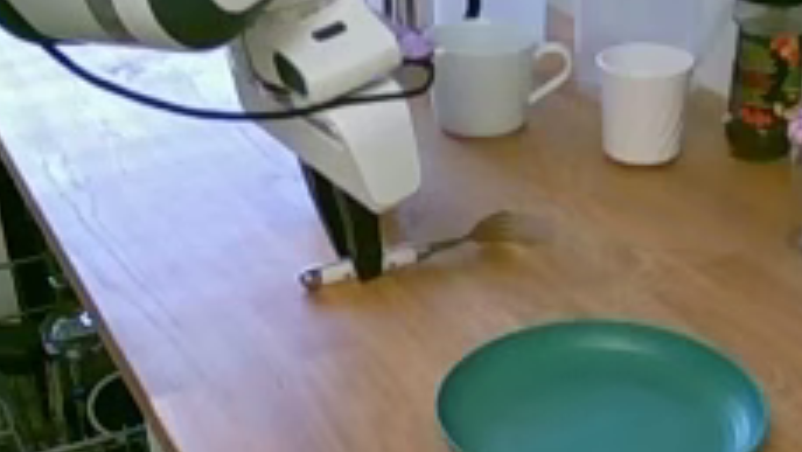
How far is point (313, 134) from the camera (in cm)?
87.7
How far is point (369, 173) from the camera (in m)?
0.830
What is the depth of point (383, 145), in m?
0.828
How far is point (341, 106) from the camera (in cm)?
81.5
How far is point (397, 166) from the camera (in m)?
0.838
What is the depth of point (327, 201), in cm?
95.5
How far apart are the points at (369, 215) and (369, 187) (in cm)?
9.5
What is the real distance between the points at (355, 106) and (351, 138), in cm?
1.9
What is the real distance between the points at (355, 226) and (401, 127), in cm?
11.5
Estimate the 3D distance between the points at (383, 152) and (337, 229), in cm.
15.2
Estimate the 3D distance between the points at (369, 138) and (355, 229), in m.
0.117
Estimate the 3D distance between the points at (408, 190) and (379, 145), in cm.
3.7
